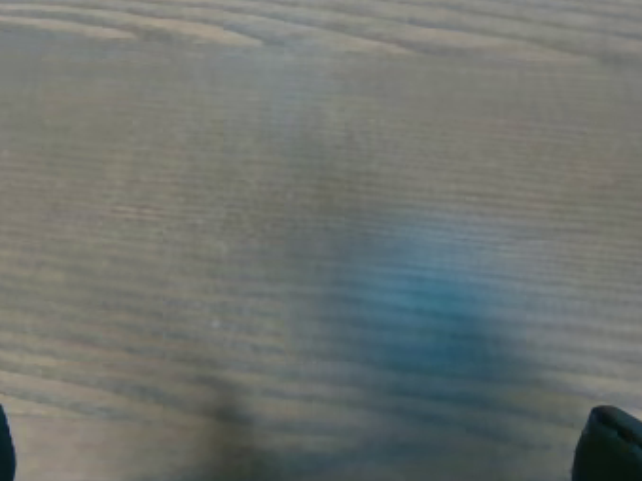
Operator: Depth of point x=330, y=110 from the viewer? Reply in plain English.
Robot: 271 millimetres.
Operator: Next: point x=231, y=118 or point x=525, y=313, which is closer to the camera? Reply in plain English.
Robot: Point x=525, y=313, I think.
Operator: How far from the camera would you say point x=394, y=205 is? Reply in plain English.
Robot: About 245 millimetres from the camera.
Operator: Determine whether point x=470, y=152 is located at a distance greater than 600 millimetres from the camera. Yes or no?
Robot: No.
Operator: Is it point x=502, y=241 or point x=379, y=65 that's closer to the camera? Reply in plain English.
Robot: Point x=502, y=241, I think.
